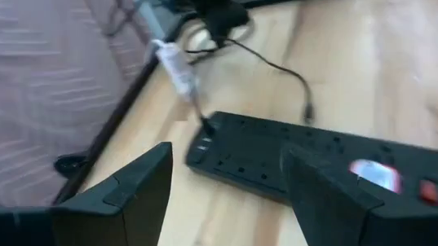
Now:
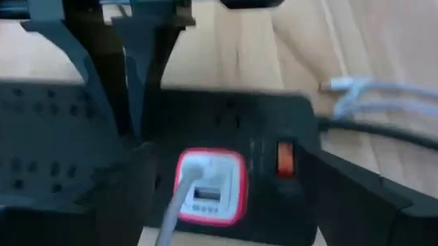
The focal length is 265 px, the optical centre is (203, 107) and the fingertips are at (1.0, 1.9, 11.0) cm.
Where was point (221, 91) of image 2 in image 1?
[378, 139]
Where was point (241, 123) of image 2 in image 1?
[395, 162]
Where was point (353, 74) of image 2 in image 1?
out of view
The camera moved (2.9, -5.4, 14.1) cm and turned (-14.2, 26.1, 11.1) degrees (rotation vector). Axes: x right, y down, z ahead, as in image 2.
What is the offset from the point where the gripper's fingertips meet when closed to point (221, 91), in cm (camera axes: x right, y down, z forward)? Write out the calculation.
Match in image 1: (378, 139)
Lens distortion: small
With the camera's turn undone = (378, 139) rotated by (14.2, -26.1, -11.1) degrees = (235, 54)
Disparity in y = 54 - 91 = -37 px
Pixels from centre = 54 - 107 = -53 px
Depth = (focal length × move down - pixels from centre × move ahead) / disparity = (265 × (-5.4) - (-53) × 14.1) / (-37) = (-1431 - (-747.3)) / (-37) = -683.7 / (-37) = 18.5 cm
Right of the camera = (x - centre x) × depth / focal length = (221 - 203) × 18.5 / 265 = 1.3 cm
Down from the camera = (y - centre y) × depth / focal length = (91 - 107) × 18.5 / 265 = -1.1 cm
From the fingertips = (right, down, depth) - fingertips = (1.3, -1.1, 18.5) - (1.0, 1.9, 11.0) = (0.3, -3.0, 7.5) cm
Between the fingers? no
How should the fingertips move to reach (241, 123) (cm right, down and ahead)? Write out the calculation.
Match in image 1: (395, 162)
Lens distortion: small
With the camera's turn undone = (395, 162) rotated by (14.2, -26.1, -11.1) degrees = (248, 71)
Disparity in y = 71 - 123 = -52 px
Pixels from centre = 71 - 107 = -36 px
Depth = (focal length × move down - pixels from centre × move ahead) / disparity = (265 × (-5.4) - (-36) × 14.1) / (-52) = (-1431 - (-507.6)) / (-52) = -923.4 / (-52) = 17.8 cm
Right of the camera = (x - centre x) × depth / focal length = (241 - 203) × 17.8 / 265 = 2.6 cm
Down from the camera = (y - centre y) × depth / focal length = (123 - 107) × 17.8 / 265 = 1.1 cm
From the fingertips = (right, down, depth) - fingertips = (2.6, 1.1, 17.8) - (1.0, 1.9, 11.0) = (1.6, -0.8, 6.8) cm
Between the fingers? no
